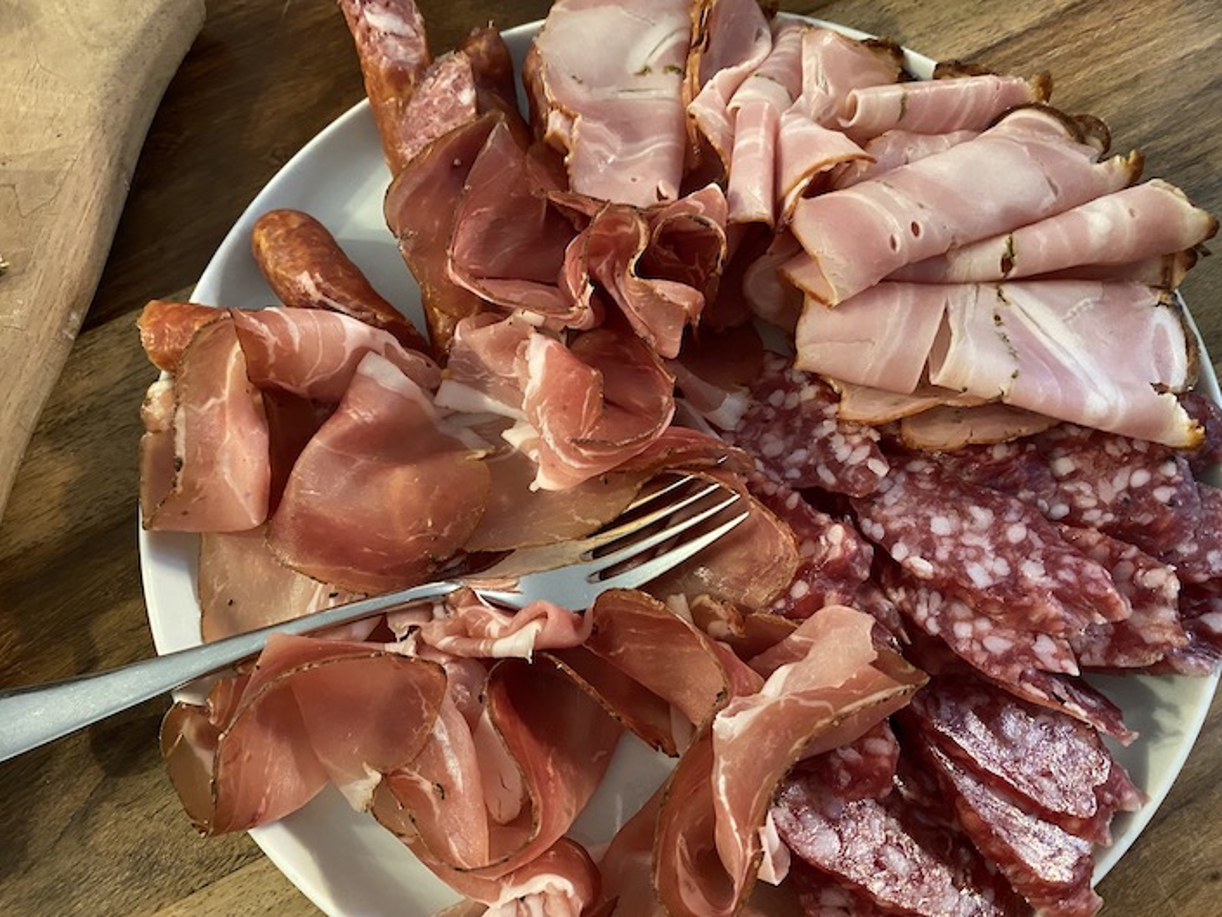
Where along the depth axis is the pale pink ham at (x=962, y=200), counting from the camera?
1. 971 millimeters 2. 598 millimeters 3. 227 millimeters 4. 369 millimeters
4. 369 millimeters
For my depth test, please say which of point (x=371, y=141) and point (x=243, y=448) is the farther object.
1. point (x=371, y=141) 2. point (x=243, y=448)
1. point (x=371, y=141)
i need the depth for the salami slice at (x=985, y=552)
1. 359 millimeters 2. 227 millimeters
1. 359 millimeters
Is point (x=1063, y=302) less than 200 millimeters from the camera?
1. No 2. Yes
1. No
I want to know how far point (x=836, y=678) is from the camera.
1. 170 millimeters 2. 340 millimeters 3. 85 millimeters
2. 340 millimeters
